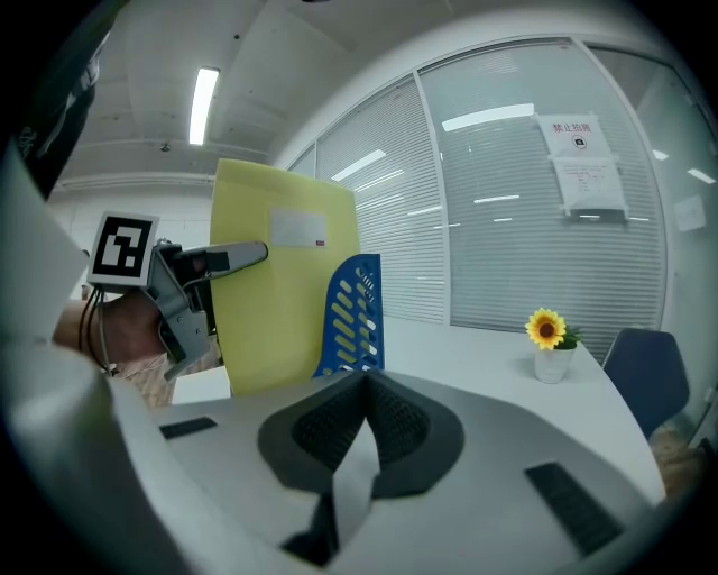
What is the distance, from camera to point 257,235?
0.184m

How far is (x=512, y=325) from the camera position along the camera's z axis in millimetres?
596

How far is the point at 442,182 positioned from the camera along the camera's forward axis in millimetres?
727

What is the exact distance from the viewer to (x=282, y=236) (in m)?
0.199

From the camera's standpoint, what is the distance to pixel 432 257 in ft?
2.678

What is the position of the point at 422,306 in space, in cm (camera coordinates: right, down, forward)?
(30.4, 10.9, 87.7)

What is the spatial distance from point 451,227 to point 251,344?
860mm

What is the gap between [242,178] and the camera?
17.4cm

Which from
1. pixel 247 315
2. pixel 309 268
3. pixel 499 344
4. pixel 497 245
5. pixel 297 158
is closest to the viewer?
pixel 247 315

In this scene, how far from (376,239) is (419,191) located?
0.377 meters

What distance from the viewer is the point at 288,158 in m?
1.739

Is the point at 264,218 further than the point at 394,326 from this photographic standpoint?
No

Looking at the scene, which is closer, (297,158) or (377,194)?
(377,194)

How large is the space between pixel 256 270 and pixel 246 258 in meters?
0.020

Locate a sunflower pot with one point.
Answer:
[549,346]

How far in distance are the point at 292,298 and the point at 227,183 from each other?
0.571ft

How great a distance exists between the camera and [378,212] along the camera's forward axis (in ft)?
3.290

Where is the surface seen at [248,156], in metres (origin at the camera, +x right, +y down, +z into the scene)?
(-2.059, -2.271, 2.206)
